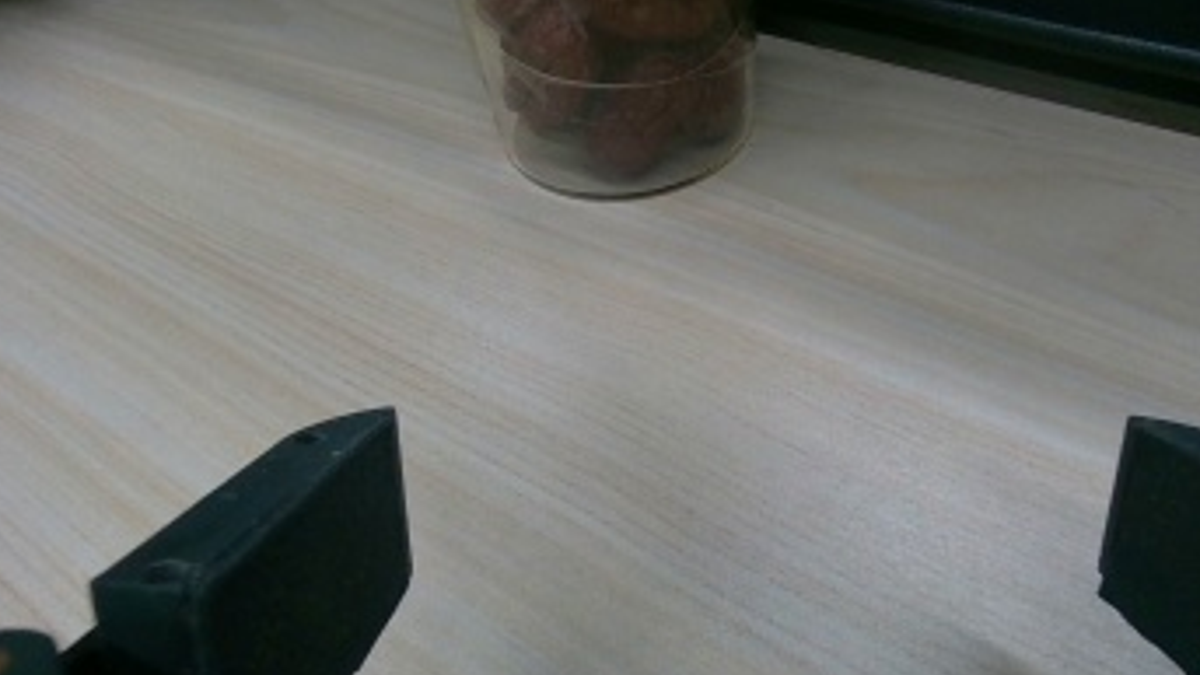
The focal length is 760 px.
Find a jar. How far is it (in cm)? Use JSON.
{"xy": [610, 47], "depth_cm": 15.6}
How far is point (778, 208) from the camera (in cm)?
17.5
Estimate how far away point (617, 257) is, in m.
0.169
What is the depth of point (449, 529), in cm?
13.0
